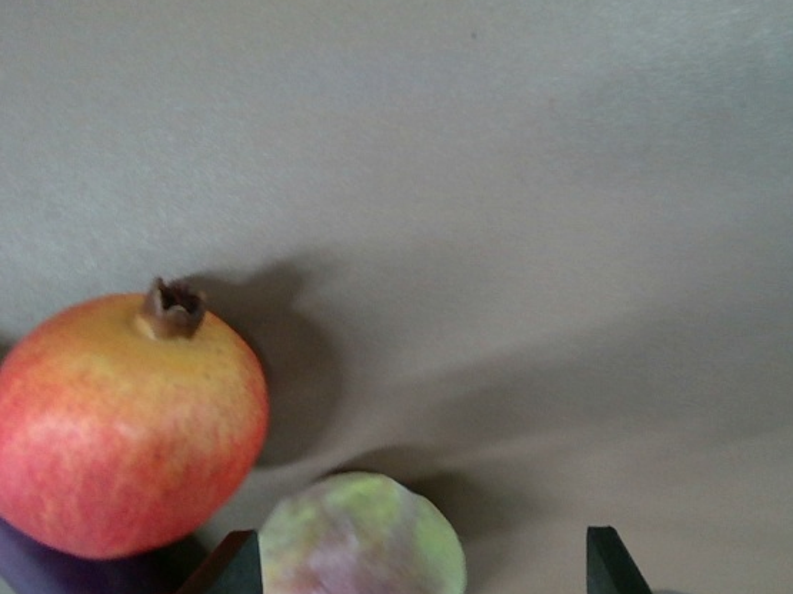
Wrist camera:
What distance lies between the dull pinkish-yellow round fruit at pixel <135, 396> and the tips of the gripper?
Around 0.089 metres, I'd say.
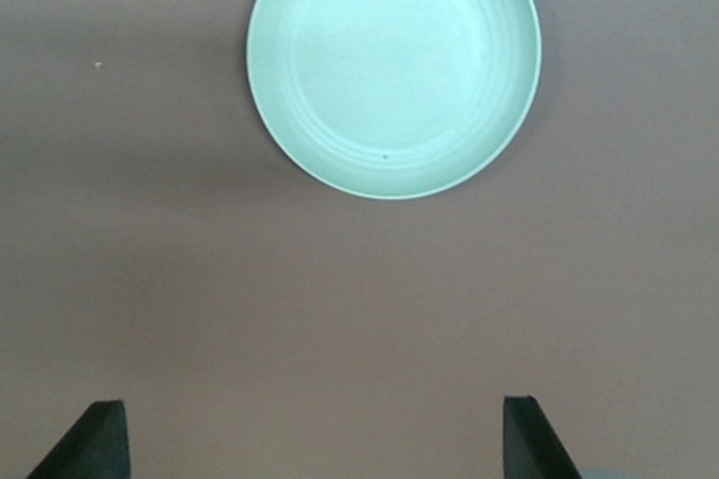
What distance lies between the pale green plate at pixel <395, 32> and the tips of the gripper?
Around 0.384 metres, I'd say.
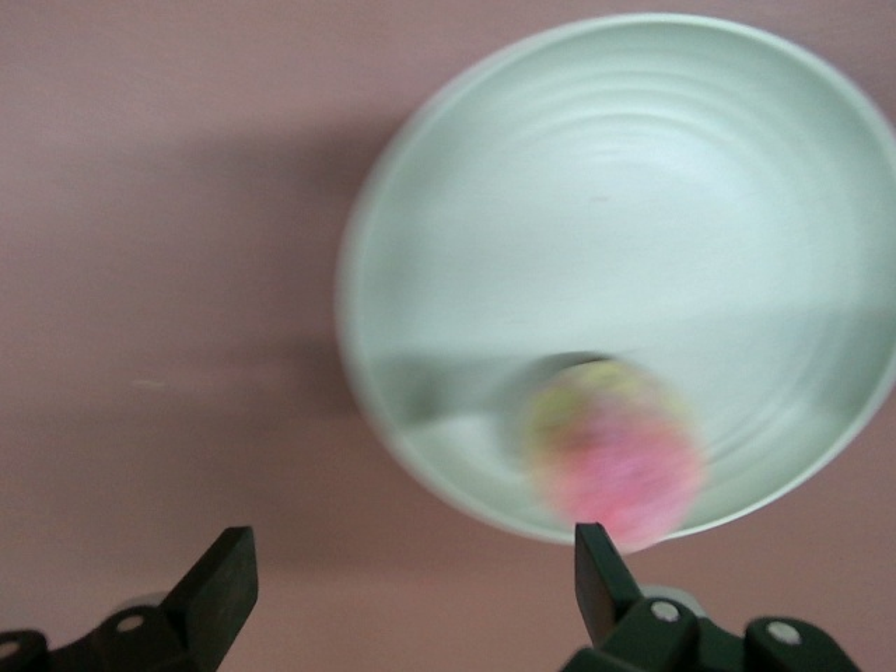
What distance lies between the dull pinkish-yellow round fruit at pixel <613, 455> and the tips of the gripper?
Around 0.094 metres, I'd say.
